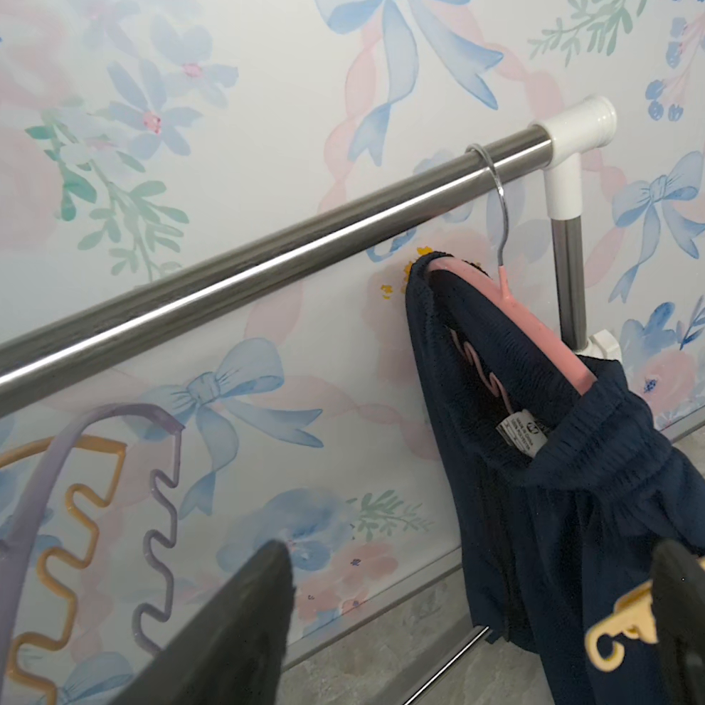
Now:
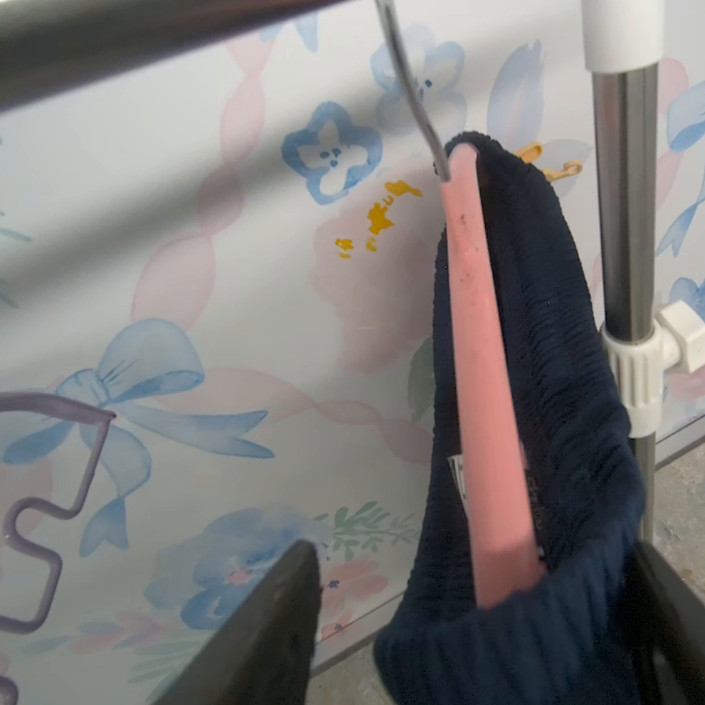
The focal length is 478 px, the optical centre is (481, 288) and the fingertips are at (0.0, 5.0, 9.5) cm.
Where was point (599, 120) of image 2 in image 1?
[554, 238]
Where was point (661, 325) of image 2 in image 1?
[595, 341]
